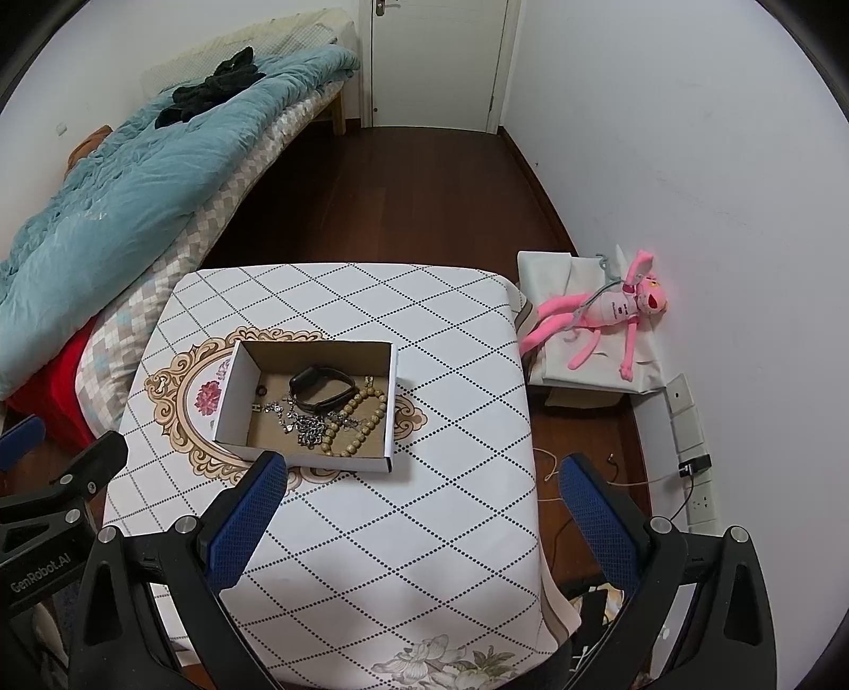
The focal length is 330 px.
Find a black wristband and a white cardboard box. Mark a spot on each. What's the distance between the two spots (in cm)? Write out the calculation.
Black wristband: at (311, 374), depth: about 35.2 cm
White cardboard box: at (245, 432), depth: about 33.1 cm
Offset in the image plane: about 10.2 cm
Depth offset = 35.2 - 33.1 = 2.1 cm
Straight-line distance = sqrt(offset in the image plane^2 + depth offset^2) = sqrt(10.2^2 + 2.1^2) = 10.4 cm
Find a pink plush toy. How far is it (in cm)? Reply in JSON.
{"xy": [641, 295], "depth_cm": 63.0}
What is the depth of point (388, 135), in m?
1.700
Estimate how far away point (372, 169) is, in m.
1.453
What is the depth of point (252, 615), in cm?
23.3
